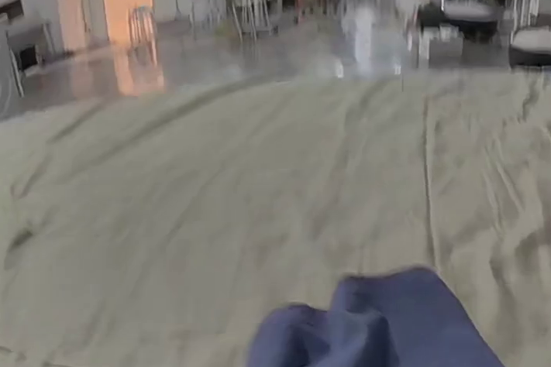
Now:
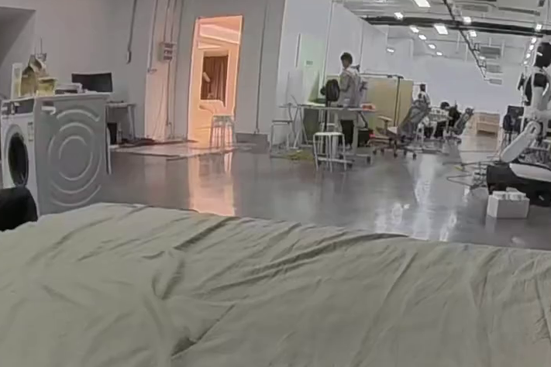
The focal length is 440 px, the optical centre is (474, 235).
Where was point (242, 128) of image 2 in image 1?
[163, 14]
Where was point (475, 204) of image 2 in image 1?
[411, 49]
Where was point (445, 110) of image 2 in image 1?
out of view
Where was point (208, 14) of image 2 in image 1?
out of view
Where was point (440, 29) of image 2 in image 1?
out of view
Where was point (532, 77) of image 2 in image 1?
out of view
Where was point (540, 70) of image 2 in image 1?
out of view
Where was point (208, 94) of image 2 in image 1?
out of view
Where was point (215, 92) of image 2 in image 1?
out of view
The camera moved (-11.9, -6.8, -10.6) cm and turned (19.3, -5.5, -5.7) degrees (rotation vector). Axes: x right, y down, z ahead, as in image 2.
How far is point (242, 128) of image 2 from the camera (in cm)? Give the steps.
Same point in image 1: (163, 14)
Lens distortion: too large to triangulate
Depth ≈ 654.7 cm
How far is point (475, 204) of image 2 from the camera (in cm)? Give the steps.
Same point in image 1: (411, 49)
Lens distortion: too large to triangulate
Depth ≈ 410.9 cm
